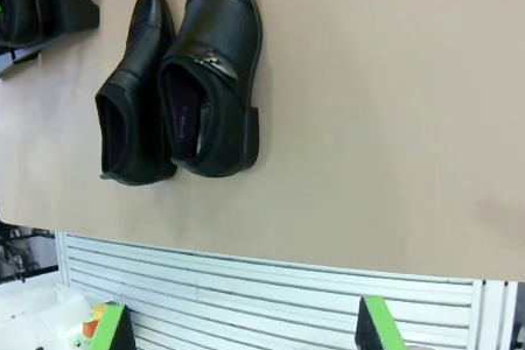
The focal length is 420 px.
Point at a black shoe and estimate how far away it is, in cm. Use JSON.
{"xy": [205, 78], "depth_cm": 41.3}
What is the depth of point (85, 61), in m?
0.678
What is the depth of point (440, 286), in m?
0.495
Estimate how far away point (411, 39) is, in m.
0.362
